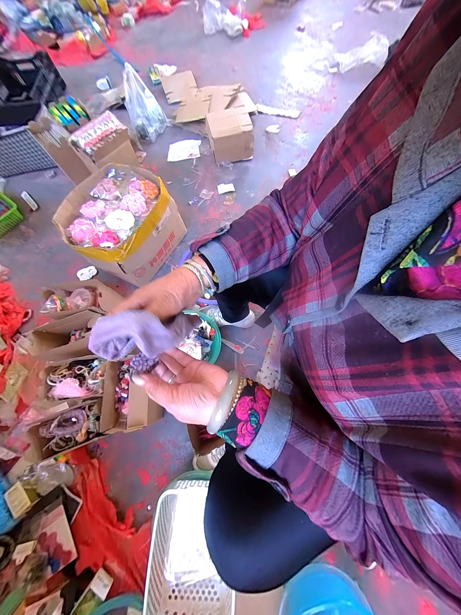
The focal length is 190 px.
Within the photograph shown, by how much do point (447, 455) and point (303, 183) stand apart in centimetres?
30.2

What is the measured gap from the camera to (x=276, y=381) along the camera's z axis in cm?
47.7

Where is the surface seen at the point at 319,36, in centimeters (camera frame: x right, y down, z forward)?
(77.2, -234.3, 168.4)

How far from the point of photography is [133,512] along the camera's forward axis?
610 mm

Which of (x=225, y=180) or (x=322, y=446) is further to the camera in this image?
(x=225, y=180)

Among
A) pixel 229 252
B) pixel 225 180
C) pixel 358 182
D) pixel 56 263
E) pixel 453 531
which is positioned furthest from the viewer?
pixel 225 180

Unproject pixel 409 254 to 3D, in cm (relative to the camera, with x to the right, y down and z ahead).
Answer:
(12.2, -3.6, 13.3)

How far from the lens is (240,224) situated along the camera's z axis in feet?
0.996

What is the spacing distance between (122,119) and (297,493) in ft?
7.297

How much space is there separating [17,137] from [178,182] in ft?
3.062

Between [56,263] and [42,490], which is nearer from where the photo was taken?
[42,490]

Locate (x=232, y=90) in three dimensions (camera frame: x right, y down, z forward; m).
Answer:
(0.016, -1.450, 1.301)

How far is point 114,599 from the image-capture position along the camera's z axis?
1.627ft

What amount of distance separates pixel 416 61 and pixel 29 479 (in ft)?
3.762

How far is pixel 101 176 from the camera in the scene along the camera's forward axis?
30.69 inches

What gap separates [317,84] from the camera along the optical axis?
4.734ft

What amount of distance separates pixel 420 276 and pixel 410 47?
0.165m

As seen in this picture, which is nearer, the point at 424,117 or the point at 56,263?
the point at 424,117

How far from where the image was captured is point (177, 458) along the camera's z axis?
64.7 centimetres

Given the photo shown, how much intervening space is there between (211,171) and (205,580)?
1.641m

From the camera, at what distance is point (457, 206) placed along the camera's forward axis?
119mm

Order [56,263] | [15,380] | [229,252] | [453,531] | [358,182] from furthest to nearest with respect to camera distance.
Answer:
1. [56,263]
2. [15,380]
3. [229,252]
4. [358,182]
5. [453,531]

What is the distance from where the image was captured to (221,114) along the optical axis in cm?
111.2
